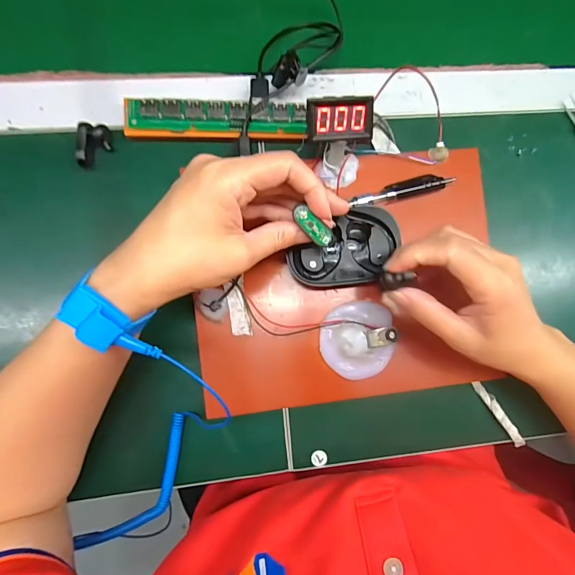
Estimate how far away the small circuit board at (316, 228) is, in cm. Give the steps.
Edge pixels: (293, 209), (332, 245)
True size ~ 3.5 cm
Size in pixels = sqrt((332 - 293)**2 + (245 - 209)**2) = 53 px
Focal length ~ 380 px
Distance from the camera = focal length * true size / size in pixels = 380 * 3.5 / 53 = 25.1 cm
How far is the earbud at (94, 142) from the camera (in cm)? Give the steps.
Edge pixels: (88, 122), (88, 169)
True size ~ 3.7 cm
Size in pixels = 169 - 122 = 47 px
Distance from the camera = focal length * true size / size in pixels = 380 * 3.7 / 47 = 29.9 cm
